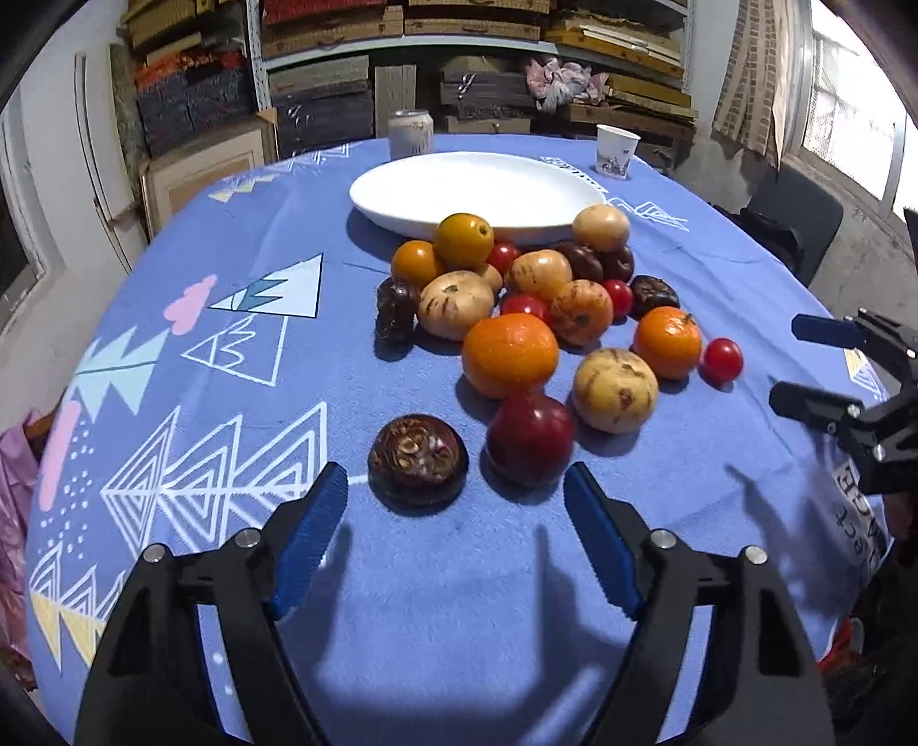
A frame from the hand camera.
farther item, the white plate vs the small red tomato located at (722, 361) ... The white plate.
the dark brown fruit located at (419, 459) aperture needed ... 42mm.
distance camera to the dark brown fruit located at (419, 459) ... 140mm.
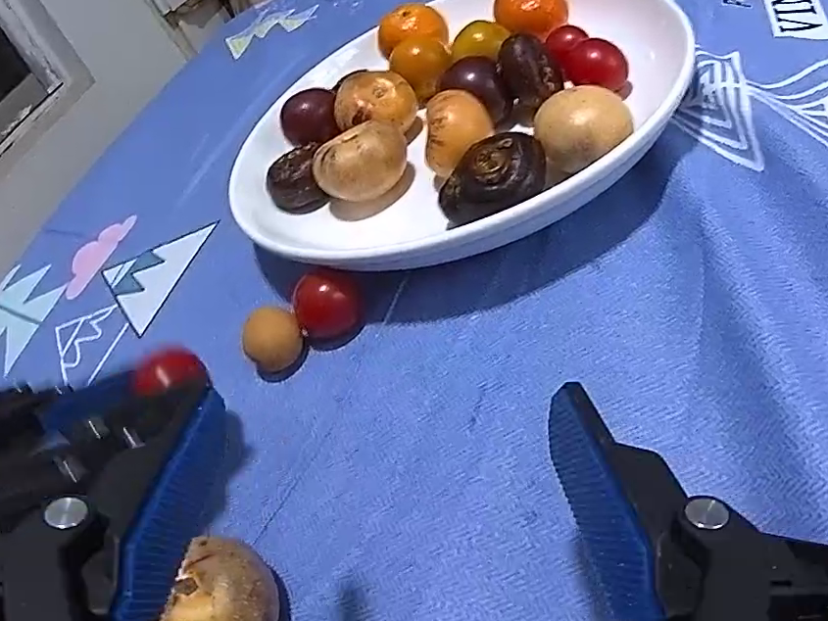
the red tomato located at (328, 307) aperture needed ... 30mm.
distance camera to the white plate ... 219mm.
